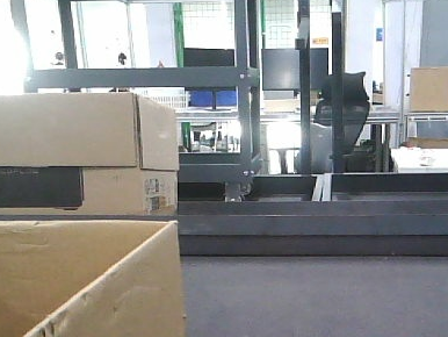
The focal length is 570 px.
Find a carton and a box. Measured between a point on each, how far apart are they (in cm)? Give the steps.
Carton: at (31, 152), depth: about 110.6 cm
Box: at (52, 332), depth: about 31.0 cm
Gap in the image plane: about 43.5 cm
Depth gap = 110.6 - 31.0 = 79.6 cm
Straight-line distance = sqrt(gap in the image plane^2 + depth gap^2) = sqrt(43.5^2 + 79.6^2) = 90.7 cm
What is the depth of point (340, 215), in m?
1.015
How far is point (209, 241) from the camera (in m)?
1.045
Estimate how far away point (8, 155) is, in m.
1.107
